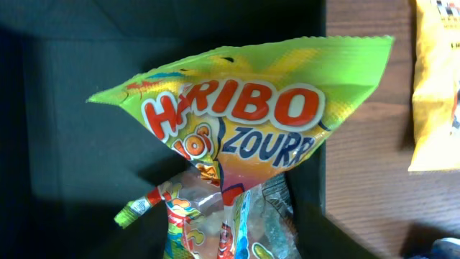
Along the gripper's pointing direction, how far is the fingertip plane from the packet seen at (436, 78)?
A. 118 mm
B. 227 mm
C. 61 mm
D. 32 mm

A.

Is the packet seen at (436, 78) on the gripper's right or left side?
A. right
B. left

A.

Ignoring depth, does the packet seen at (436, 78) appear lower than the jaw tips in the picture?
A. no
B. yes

A.

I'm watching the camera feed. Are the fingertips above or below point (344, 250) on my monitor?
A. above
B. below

A.

